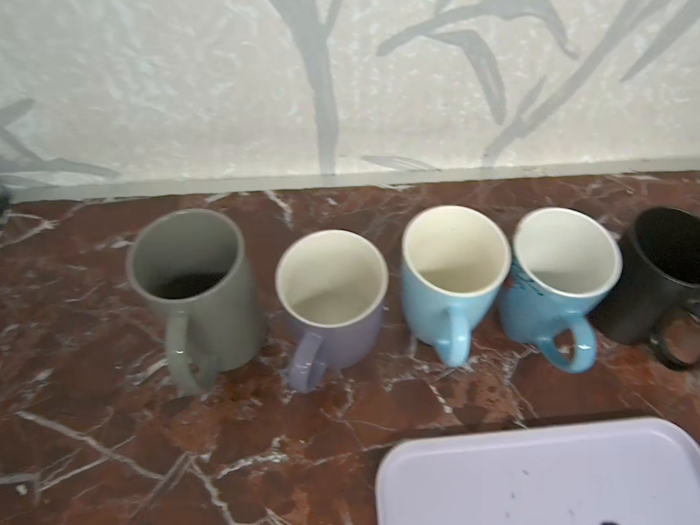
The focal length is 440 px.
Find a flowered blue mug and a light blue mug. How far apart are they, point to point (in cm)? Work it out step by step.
Flowered blue mug: at (546, 309), depth: about 34.1 cm
Light blue mug: at (445, 296), depth: about 32.1 cm
Offset in the image plane: about 8.2 cm
Depth offset = 34.1 - 32.1 = 2.0 cm
Straight-line distance = sqrt(offset in the image plane^2 + depth offset^2) = sqrt(8.2^2 + 2.0^2) = 8.4 cm
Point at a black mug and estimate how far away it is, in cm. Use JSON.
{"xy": [654, 296], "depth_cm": 36.3}
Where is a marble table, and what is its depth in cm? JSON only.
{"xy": [58, 484], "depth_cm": 34.0}
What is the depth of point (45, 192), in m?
0.511
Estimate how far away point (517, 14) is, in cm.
42.5
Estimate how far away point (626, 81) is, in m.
0.495
